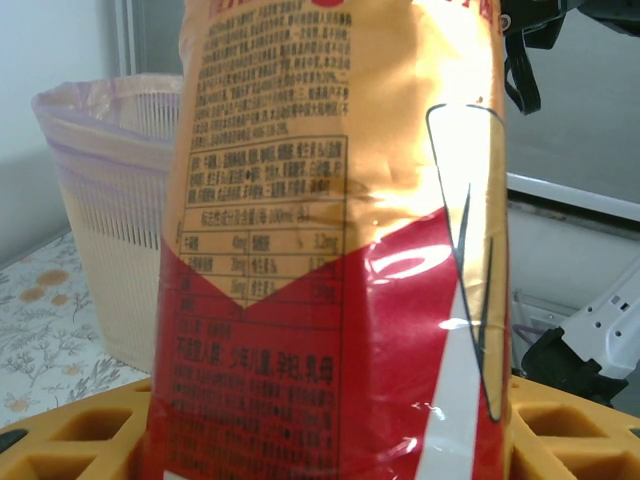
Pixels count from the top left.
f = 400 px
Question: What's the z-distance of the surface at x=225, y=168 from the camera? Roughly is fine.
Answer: The surface at x=225, y=168 sits about 5 centimeters away.

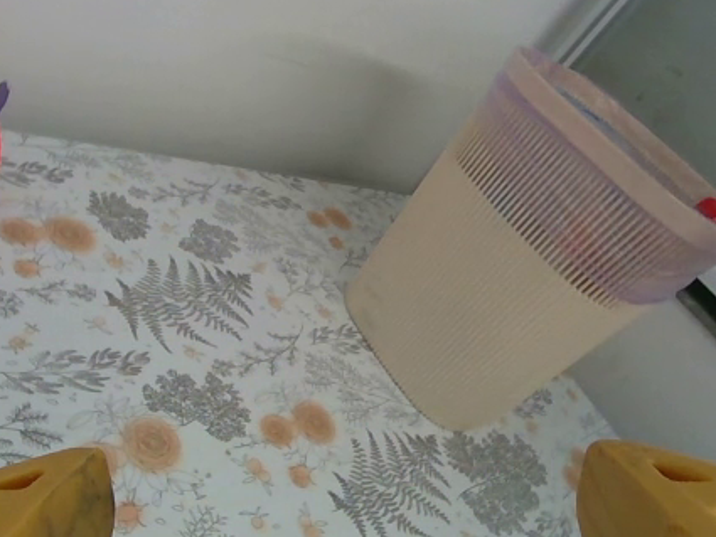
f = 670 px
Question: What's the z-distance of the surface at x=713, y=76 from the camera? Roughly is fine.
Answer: The surface at x=713, y=76 sits about 88 centimeters away.

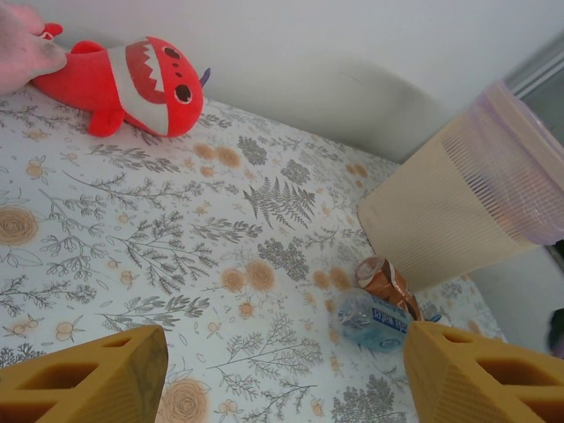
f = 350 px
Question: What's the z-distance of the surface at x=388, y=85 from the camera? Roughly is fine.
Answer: The surface at x=388, y=85 sits about 76 centimeters away.

